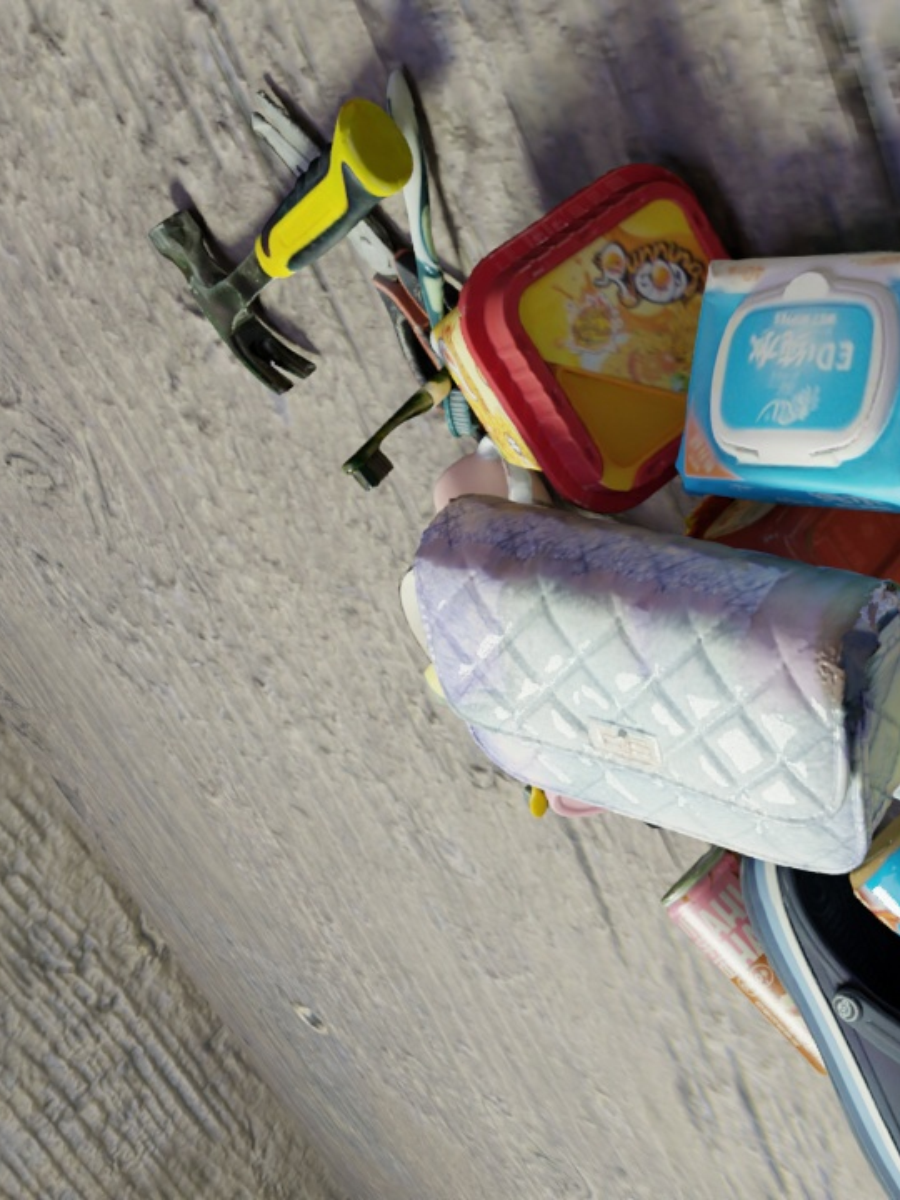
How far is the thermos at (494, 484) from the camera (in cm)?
78.0
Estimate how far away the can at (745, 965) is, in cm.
93.8
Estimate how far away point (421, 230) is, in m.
0.743
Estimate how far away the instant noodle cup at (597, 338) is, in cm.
64.8
